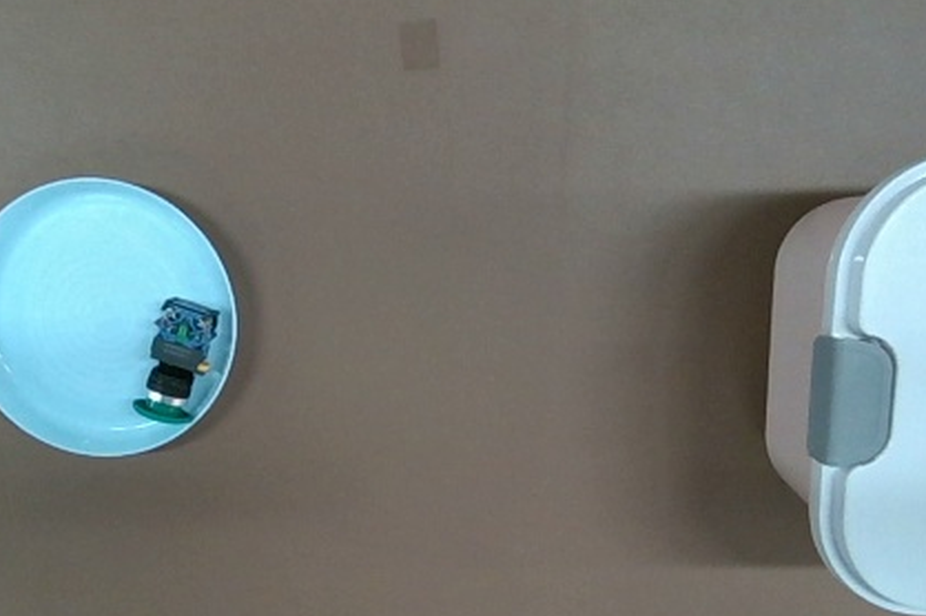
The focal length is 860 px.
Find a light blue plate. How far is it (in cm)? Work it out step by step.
Location: (71, 271)
Edges: (2, 412), (191, 222)
Apparent size = sqrt((191 - 2)^2 + (412 - 222)^2) = 268 px
True size: about 18.4 cm
Distance = focal length * true size / apparent size = 860 * 18.4 / 268 = 59.0 cm
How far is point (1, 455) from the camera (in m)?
0.602
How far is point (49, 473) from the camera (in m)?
0.604
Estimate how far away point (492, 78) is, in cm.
54.5
